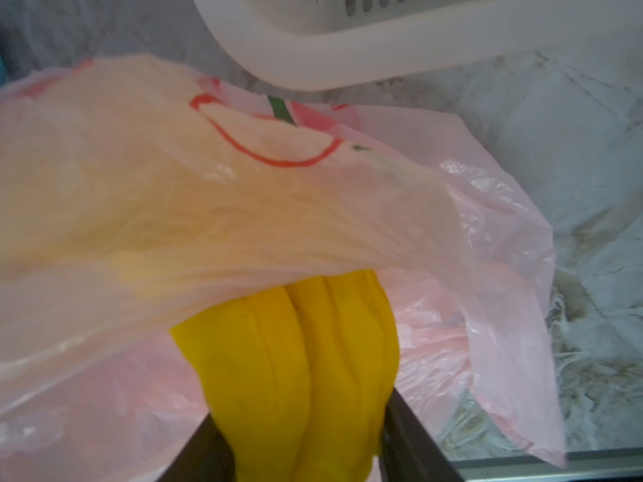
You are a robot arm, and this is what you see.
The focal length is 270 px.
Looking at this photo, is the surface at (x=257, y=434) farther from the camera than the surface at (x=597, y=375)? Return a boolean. false
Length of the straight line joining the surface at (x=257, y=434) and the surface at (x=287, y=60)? 96 mm
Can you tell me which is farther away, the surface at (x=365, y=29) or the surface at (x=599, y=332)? the surface at (x=599, y=332)
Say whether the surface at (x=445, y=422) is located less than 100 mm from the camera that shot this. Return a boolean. false
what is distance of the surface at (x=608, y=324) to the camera 208 mm
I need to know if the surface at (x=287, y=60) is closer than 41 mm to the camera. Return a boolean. false
